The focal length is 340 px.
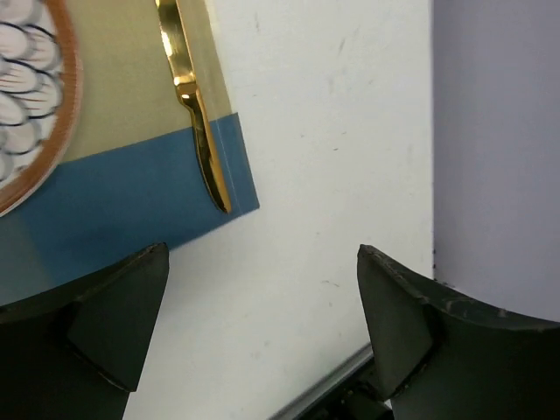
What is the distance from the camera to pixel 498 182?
1.636ft

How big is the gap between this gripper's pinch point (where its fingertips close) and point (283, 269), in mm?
235

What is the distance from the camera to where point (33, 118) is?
21.0cm

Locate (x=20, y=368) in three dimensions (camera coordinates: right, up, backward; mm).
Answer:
(-48, -29, -64)

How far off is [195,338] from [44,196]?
18.6 centimetres

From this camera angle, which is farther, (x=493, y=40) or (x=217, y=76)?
(x=493, y=40)

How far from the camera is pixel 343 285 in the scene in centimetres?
44.5

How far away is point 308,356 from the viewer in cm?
43.8

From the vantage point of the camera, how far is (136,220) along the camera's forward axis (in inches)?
10.80

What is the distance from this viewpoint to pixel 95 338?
3.57 inches

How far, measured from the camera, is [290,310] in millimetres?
400

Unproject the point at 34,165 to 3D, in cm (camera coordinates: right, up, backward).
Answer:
(-14.8, 2.9, -21.0)

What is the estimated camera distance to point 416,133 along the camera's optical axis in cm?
46.2

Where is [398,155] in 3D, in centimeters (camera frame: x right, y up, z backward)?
(16.5, 7.6, -45.1)

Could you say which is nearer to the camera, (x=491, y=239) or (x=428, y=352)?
(x=428, y=352)

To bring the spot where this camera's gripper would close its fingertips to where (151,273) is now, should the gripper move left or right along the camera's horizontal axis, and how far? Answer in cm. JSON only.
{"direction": "left", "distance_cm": 4.1}

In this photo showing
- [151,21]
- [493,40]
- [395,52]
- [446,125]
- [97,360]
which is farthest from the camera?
[446,125]

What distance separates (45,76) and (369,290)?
22.3cm

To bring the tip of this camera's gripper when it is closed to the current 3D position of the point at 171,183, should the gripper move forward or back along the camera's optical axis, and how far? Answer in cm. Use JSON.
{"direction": "forward", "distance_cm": 13.5}

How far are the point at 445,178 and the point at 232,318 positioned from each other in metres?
0.42

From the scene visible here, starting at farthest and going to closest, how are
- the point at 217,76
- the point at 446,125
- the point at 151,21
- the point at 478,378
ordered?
the point at 446,125
the point at 217,76
the point at 151,21
the point at 478,378

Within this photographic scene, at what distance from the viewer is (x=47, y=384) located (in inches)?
2.86

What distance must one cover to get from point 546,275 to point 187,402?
520 mm

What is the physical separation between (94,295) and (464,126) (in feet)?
1.79

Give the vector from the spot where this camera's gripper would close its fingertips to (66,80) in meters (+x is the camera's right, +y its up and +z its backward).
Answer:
(-0.122, 0.098, -0.060)

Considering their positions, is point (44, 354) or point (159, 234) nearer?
point (44, 354)

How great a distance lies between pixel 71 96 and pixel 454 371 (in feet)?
0.79
